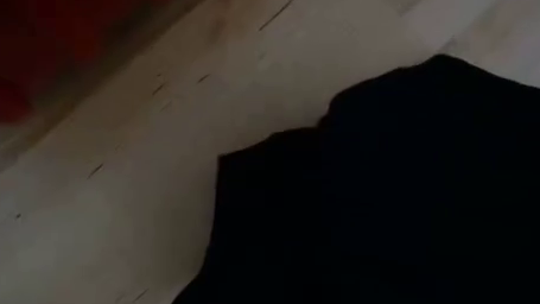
Work out how far the point at (108, 297) is from the point at (141, 114). Use centimeters. Leave out the unit.
8.0
depth from camera for the point at (33, 303)
Use centimeters. Leave out the unit.
15.6
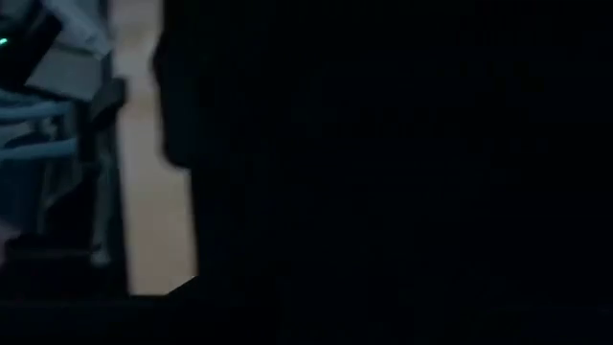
Work out how far the point at (96, 40) is from the point at (193, 223). Use centimeters. Leave out the unit.
22.3
depth from camera for the point at (96, 159)
Use centimeters. Leave out the unit.
26.5
